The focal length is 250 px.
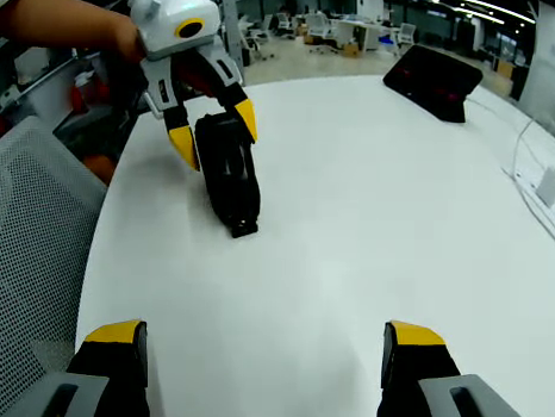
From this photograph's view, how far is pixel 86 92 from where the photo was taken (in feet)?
2.568

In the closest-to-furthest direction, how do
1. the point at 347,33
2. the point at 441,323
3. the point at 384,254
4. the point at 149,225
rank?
the point at 441,323
the point at 384,254
the point at 149,225
the point at 347,33

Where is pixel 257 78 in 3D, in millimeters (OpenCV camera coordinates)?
(-212, -1483, 2594)

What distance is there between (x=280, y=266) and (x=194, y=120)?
347mm

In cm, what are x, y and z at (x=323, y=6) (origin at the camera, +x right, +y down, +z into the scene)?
(103.6, -424.3, 401.1)

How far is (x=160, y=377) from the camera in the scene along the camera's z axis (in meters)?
0.133

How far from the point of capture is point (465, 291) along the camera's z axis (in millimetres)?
167

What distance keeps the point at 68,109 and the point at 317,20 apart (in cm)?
396.4

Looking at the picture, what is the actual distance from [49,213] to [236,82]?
260 mm

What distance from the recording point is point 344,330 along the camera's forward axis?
159 millimetres

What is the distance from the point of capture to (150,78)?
0.211m

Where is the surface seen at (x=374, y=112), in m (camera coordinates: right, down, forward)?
(0.174, -0.168, 0.402)

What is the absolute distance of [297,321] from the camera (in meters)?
0.166

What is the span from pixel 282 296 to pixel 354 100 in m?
0.403

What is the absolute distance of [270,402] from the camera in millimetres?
125

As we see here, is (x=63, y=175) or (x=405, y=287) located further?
(x=63, y=175)

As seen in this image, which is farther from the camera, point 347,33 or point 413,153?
point 347,33

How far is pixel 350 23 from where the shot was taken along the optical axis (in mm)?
3087

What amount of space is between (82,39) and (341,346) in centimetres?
43.0

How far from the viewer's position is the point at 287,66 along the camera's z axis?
288.7 cm

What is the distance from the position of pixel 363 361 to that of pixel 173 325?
0.138 metres

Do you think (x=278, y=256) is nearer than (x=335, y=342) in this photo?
No

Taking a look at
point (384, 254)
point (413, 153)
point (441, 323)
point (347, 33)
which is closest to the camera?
point (441, 323)
